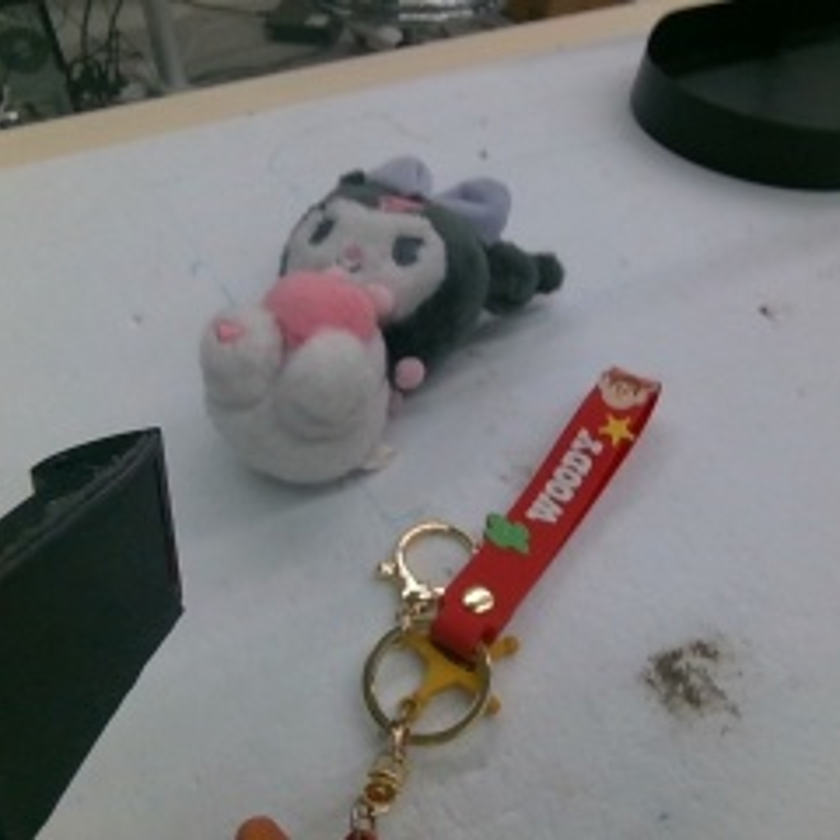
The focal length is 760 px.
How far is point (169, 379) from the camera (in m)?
0.249
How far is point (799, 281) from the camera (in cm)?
30.2
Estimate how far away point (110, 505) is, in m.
0.077
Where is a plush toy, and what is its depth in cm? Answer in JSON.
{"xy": [355, 330], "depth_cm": 19.6}
